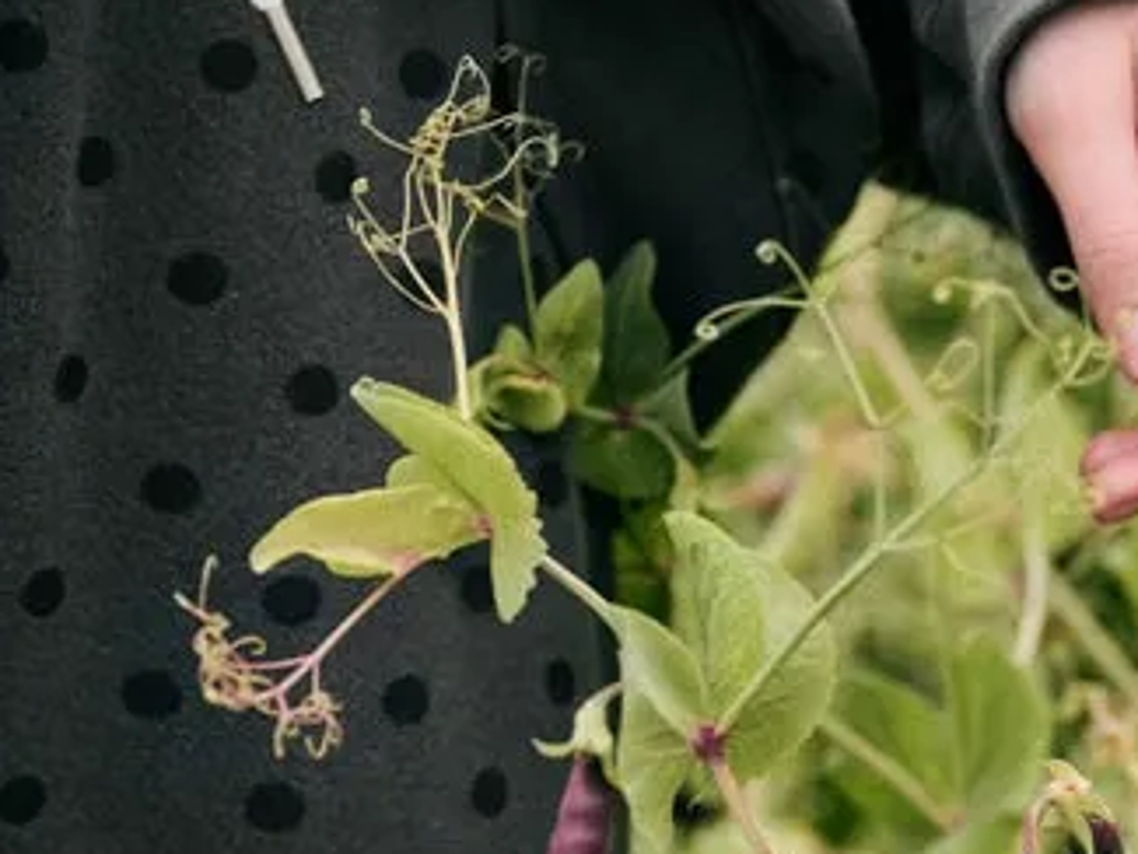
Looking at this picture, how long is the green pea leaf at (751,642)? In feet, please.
0.2 ft.
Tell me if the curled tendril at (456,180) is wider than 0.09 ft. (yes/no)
Yes.
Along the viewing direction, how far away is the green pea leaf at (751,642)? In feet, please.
4.4 ft.
